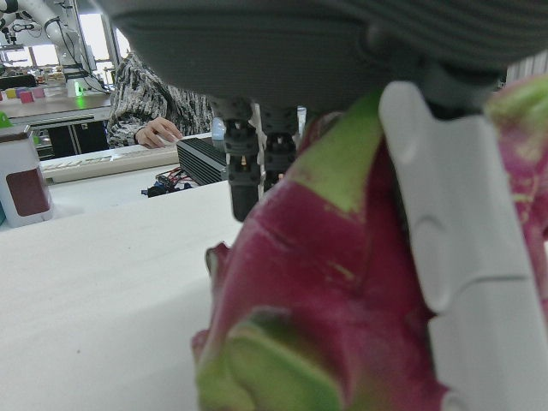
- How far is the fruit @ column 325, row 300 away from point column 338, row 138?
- About 1.3 in.
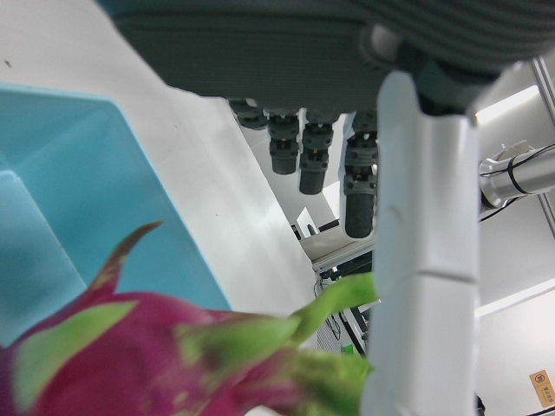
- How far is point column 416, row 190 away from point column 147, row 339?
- About 5.0 in.
